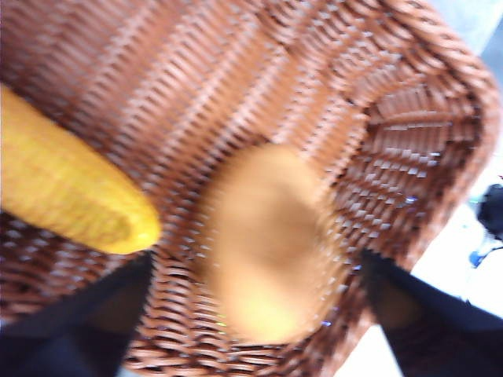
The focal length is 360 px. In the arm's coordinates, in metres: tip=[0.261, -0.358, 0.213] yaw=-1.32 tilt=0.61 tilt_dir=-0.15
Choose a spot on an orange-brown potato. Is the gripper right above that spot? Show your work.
Orange-brown potato: at (271, 243)
Spot straight below the gripper: (227, 260)
Gap right in the picture: about 0.025 m
Gap up in the picture: about 0.009 m
Picture right, in the arm's axes = (cos(yaw), sin(yaw)) = (cos(-1.32), sin(-1.32)) = (0.248, -0.969)
Picture up, in the arm's axes = (-sin(yaw), cos(yaw)) = (0.969, 0.248)
Move = gap right * picture right + gap up * picture up = 0.025 * (0.248, -0.969) + 0.009 * (0.969, 0.248) = (0.015, -0.022) m
New position = tip + move = (0.261, -0.358) + (0.015, -0.022) = (0.276, -0.380) m
Length of the move = sqrt(0.015^2 + (-0.022)^2) = 0.027 m
Lined up (within 0.02 m)? 0.027 >= 0.02, so no
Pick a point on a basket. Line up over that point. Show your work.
Basket: at (392, 118)
Spot straight below the gripper: (227, 260)
Gap right in the picture: about 0.107 m
Gap up in the picture: about 0.090 m
Picture right, in the arm's axes = (cos(yaw), sin(yaw)) = (cos(-1.32), sin(-1.32)) = (0.248, -0.969)
Picture up, in the arm's axes = (-sin(yaw), cos(yaw)) = (0.969, 0.248)
Move = gap right * picture right + gap up * picture up = 0.107 * (0.248, -0.969) + 0.090 * (0.969, 0.248) = (0.114, -0.081) m
New position = tip + move = (0.261, -0.358) + (0.114, -0.081) = (0.375, -0.439) m
Length of the move = sqrt(0.114^2 + (-0.081)^2) = 0.140 m
Lined up to begin with (within 0.02 m)? 0.140 >= 0.02, so no
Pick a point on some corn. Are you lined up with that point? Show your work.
Corn: at (71, 180)
Spot straight below the gripper: (227, 260)
Gap right in the picture: about -0.074 m
Gap up in the picture: about 0.037 m
Picture right, in the arm's axes = (cos(yaw), sin(yaw)) = (cos(-1.32), sin(-1.32)) = (0.248, -0.969)
Picture up, in the arm's axes = (-sin(yaw), cos(yaw)) = (0.969, 0.248)
Move = gap right * picture right + gap up * picture up = -0.074 * (0.248, -0.969) + 0.037 * (0.969, 0.248) = (0.018, 0.081) m
New position = tip + move = (0.261, -0.358) + (0.018, 0.081) = (0.279, -0.277) m
Length of the move = sqrt(0.018^2 + 0.081^2) = 0.083 m
Lined up (within 0.02 m)? 0.083 >= 0.02, so no
